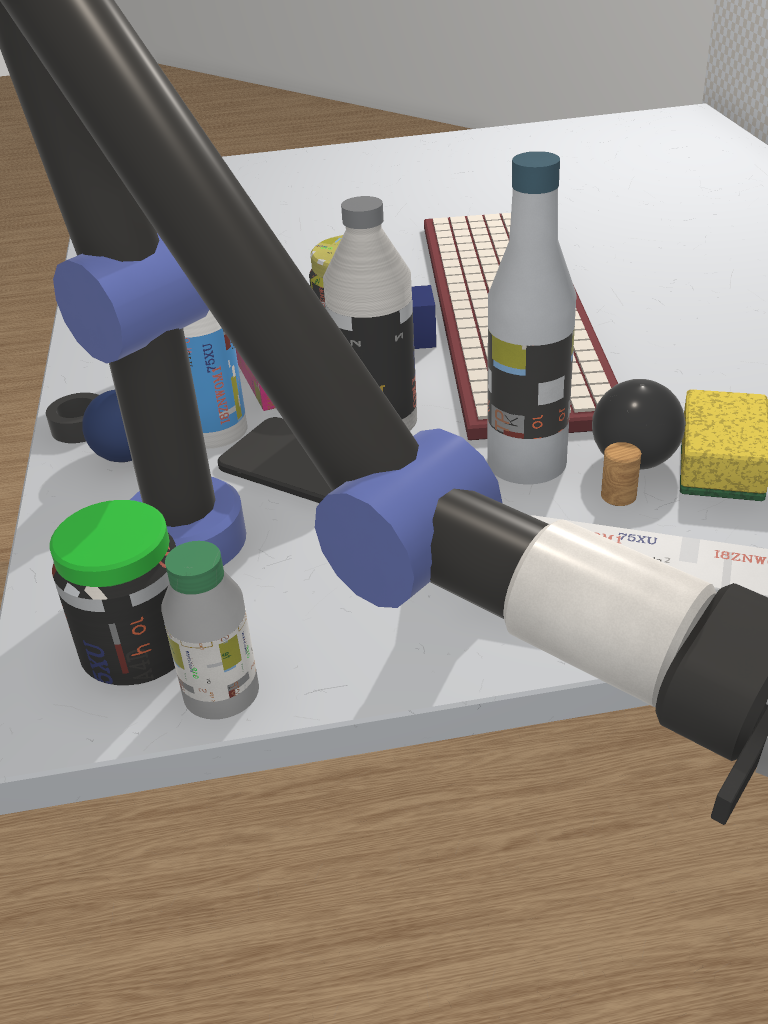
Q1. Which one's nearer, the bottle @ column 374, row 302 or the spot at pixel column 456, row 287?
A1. bottle @ column 374, row 302

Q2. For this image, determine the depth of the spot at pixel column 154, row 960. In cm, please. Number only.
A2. 124.7

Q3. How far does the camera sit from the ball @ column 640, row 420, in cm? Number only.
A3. 74.3

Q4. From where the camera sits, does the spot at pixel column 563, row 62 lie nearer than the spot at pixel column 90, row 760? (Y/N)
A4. N

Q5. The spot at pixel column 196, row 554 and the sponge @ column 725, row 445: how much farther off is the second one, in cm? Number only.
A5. 17.2

